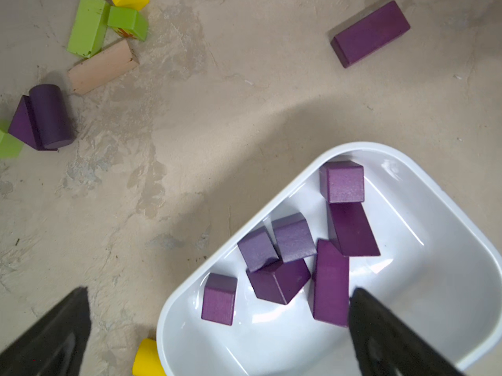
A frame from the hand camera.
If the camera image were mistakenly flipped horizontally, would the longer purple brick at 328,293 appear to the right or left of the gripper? left
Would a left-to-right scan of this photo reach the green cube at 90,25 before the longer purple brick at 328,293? yes
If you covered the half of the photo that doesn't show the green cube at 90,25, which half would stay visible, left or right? left
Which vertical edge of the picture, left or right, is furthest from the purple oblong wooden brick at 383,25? left
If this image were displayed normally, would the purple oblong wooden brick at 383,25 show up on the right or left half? right
